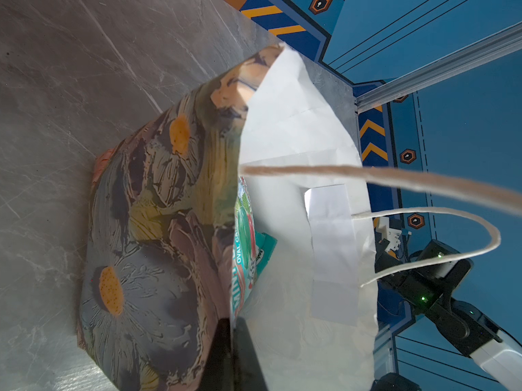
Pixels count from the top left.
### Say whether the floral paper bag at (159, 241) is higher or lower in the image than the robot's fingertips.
Higher.

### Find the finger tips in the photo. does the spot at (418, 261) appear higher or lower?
Higher.

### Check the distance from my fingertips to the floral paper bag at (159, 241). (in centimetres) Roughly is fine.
6 cm.

